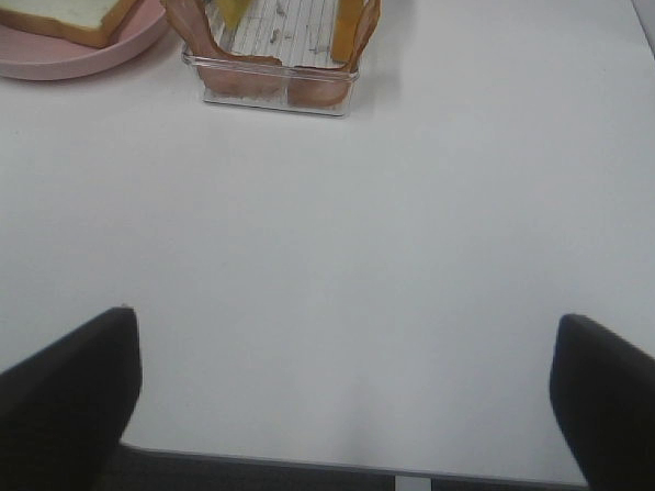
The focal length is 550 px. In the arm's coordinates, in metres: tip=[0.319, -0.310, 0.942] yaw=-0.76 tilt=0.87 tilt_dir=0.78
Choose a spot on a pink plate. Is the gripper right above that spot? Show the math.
Pink plate: at (30, 56)
Spot straight below the gripper: (330, 447)
Offset right in the picture ≈ -0.245 m
Offset up in the picture ≈ 0.294 m
Picture right, in the arm's axes = (cos(yaw), sin(yaw)) = (cos(-0.76), sin(-0.76)) = (0.725, -0.689)
Picture up, in the arm's axes = (-sin(yaw), cos(yaw)) = (0.689, 0.725)
Move = offset right × picture right + offset up × picture up = -0.245 × (0.725, -0.689) + 0.294 × (0.689, 0.725) = (0.025, 0.382) m
Goal = tip + move = (0.319, -0.310) + (0.025, 0.382) = (0.344, 0.072) m
Distance to move = √(0.025² + 0.382²) = 0.383 m
Lined up (within 0.02 m)? 0.383 ≥ 0.02, so no
